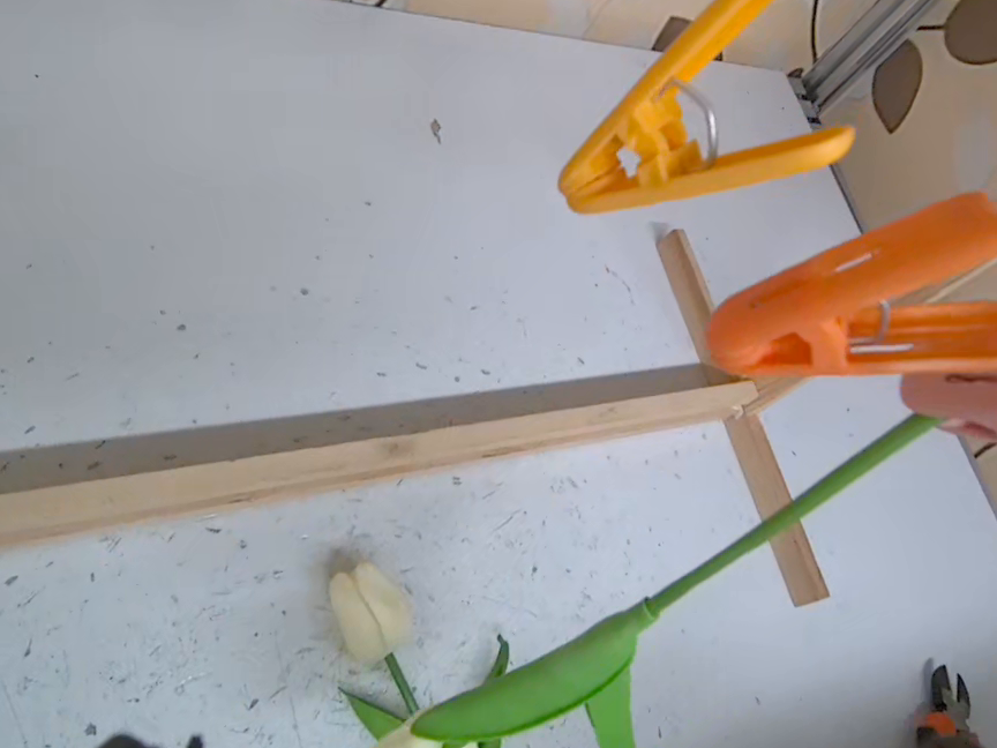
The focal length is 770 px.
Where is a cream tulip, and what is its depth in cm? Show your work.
Pixel: (372, 607)
Edge pixels: (352, 569), (391, 652)
Apparent size = √((391 − 352)² + (652 − 569)²) = 92 px
Physical size ≈ 4.5 cm
Depth = focal length × physical size ÷ apparent size = 770 × 4.5 ÷ 92 = 37.7 cm
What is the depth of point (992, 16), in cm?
74.5
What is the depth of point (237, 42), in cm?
51.3
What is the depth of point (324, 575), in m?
0.395
